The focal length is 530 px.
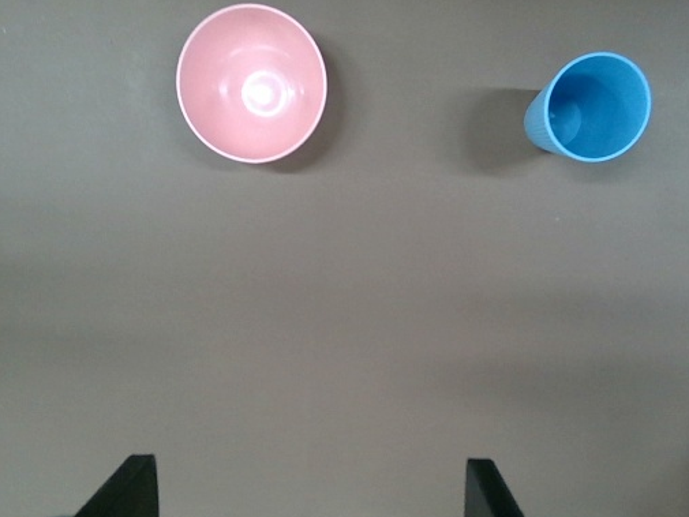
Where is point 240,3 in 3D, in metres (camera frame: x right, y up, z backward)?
(-0.100, 0.245, -0.516)

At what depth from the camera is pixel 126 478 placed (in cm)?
13.2

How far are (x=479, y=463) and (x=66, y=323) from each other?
1.825ft

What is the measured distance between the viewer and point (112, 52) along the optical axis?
1.739ft

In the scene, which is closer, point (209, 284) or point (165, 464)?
point (209, 284)

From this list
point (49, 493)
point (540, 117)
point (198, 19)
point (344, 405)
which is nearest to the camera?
point (540, 117)

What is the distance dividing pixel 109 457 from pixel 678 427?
0.64m

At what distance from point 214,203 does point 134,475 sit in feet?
1.43

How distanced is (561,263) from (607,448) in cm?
21.5

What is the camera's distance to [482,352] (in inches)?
21.87

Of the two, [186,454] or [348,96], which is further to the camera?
[186,454]

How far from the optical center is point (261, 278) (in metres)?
0.56

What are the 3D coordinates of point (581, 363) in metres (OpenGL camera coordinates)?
(0.252, -0.112, -0.551)

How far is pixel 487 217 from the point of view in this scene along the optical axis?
0.53 meters

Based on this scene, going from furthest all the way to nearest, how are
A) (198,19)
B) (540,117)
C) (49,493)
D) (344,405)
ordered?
1. (49,493)
2. (344,405)
3. (198,19)
4. (540,117)

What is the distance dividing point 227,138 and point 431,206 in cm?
21.1

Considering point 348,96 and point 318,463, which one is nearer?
point 348,96

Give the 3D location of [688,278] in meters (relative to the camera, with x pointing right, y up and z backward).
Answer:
(0.352, -0.021, -0.531)

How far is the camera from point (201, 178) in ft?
1.78

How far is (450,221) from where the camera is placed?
53.6cm

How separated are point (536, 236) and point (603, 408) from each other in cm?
20.4

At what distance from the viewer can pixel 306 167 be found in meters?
0.54

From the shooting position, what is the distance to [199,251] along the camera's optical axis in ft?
1.82
